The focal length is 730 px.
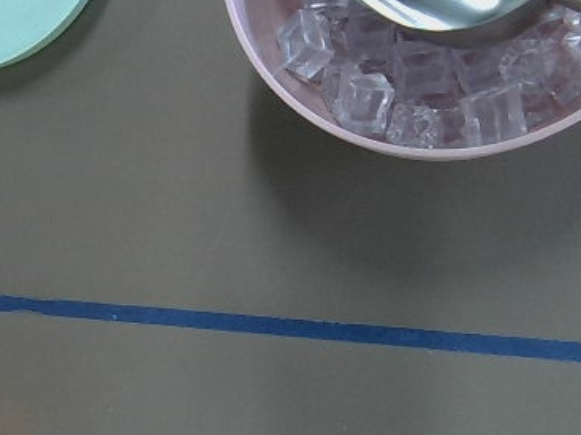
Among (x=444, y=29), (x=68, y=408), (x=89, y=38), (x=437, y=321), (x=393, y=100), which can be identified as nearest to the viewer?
(x=444, y=29)

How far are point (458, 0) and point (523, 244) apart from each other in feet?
0.432

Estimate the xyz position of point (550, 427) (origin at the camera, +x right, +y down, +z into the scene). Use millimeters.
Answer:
(132, 107, 370)

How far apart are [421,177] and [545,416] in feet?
0.459

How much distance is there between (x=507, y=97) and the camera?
1.126ft

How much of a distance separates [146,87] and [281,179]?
10.1cm

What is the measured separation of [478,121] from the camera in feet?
1.129

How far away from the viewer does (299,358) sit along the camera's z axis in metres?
0.398

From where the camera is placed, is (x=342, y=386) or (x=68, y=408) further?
(x=68, y=408)

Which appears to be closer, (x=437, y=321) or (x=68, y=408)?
(x=437, y=321)

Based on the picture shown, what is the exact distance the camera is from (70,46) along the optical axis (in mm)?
453

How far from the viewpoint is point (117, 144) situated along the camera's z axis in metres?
0.437

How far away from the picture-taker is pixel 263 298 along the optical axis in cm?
40.7

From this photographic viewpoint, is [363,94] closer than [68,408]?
Yes

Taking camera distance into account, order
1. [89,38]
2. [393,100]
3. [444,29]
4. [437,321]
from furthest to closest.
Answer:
[89,38] > [437,321] > [393,100] > [444,29]

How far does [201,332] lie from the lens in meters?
0.411

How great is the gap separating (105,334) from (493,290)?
0.219 metres

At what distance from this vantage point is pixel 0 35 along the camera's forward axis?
458 mm

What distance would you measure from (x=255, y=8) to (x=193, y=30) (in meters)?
0.090

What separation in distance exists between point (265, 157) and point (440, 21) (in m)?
0.136

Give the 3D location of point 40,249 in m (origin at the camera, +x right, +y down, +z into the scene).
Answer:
(-0.150, 0.019, 0.437)

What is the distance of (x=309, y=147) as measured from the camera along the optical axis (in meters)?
0.415

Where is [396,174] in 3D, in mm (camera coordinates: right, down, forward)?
(58, -23, 404)
